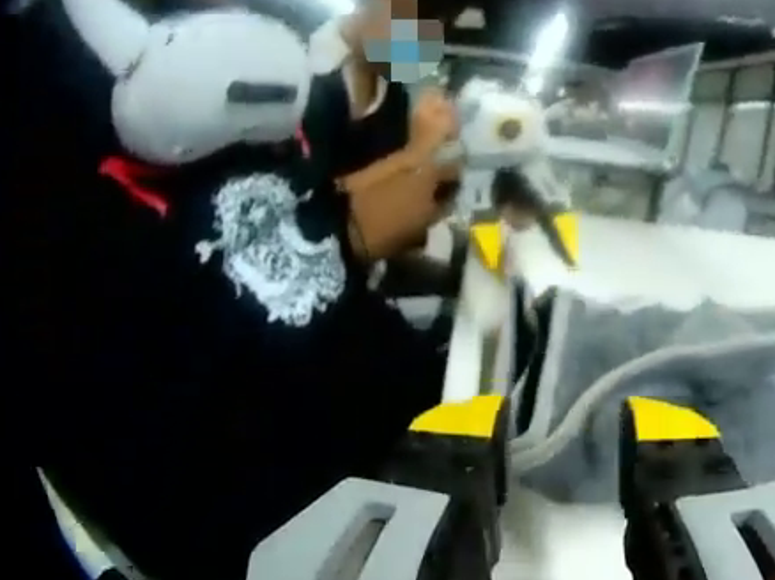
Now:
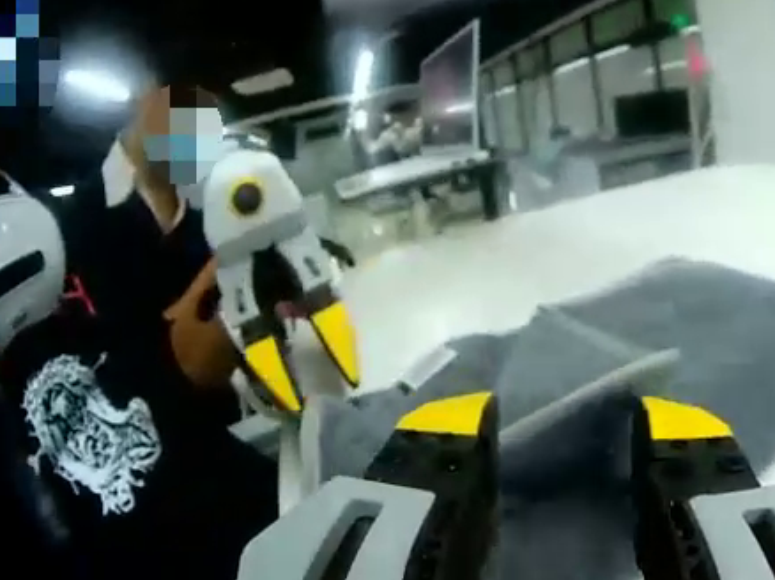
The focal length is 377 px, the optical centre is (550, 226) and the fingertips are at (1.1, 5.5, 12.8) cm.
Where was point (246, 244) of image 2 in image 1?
[498, 159]
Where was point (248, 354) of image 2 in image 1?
[475, 231]
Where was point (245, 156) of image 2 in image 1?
[513, 100]
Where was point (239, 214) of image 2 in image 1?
[502, 139]
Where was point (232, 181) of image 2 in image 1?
[504, 115]
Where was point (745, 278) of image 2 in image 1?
out of view
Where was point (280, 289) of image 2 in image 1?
[513, 196]
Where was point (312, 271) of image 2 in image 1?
[548, 191]
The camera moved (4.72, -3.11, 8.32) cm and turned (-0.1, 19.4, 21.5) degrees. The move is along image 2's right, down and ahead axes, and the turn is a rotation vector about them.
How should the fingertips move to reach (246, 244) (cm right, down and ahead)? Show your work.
In image 1: (498, 159)
Lens distortion: too large to triangulate
Depth by eye ≈ 19.5 cm
Right of the camera ≈ -20.7 cm
Down from the camera ≈ 1.2 cm
Offset = (right, down, depth) - fingertips = (-20.7, 1.2, 19.5) - (1.1, 5.5, 12.8) = (-21.8, -4.3, 6.7) cm
Between the fingers? no
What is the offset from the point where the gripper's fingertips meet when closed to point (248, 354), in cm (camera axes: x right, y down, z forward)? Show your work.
In image 1: (475, 231)
Lens distortion: too large to triangulate
Depth by eye ≈ 14.7 cm
Right of the camera ≈ -16.5 cm
Down from the camera ≈ 7.0 cm
Offset = (right, down, depth) - fingertips = (-16.5, 7.0, 14.7) - (1.1, 5.5, 12.8) = (-17.6, 1.5, 1.9) cm
Between the fingers? no
